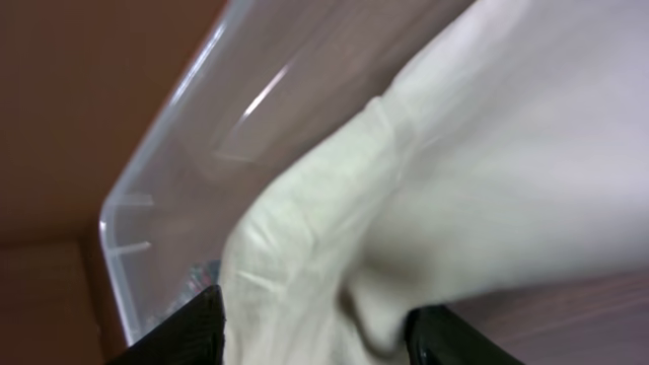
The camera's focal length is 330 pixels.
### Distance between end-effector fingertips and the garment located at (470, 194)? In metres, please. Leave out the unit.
0.125

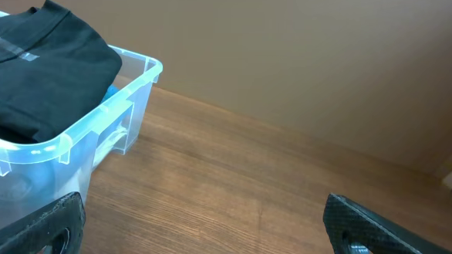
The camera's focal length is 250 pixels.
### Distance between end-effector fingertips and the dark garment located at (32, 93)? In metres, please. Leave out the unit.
0.224

